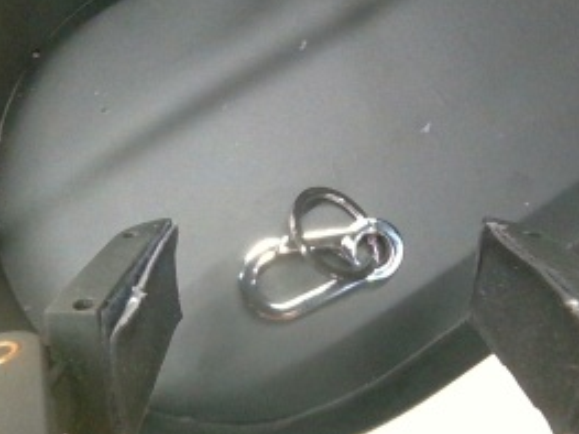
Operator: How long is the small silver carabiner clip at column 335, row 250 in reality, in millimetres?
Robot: roughly 46 mm
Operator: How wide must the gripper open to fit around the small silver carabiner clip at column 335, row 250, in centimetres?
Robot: roughly 3.0 cm
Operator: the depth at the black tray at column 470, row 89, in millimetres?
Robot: roughly 157 mm
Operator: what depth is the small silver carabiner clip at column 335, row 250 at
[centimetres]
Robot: roughly 14.5 cm
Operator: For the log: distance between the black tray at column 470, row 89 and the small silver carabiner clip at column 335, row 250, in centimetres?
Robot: roughly 7.1 cm
